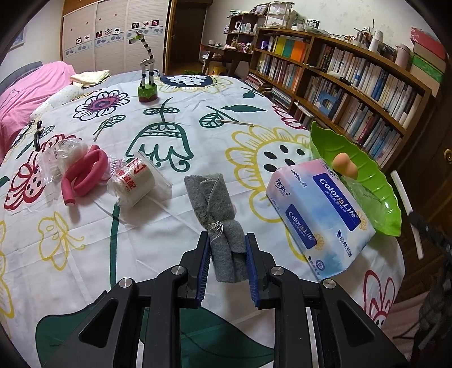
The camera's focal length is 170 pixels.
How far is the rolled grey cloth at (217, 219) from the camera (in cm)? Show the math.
Real size ≈ 8.0 cm
Edges: (202, 175), (239, 282)
Size in the image = √((239 - 202)² + (282 - 175)²) = 113 px
Depth = focal length × real size / size in the image = 170 × 8.0 / 113 = 12.0 cm
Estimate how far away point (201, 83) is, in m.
0.421
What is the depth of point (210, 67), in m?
2.323
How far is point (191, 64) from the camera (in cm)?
343.3
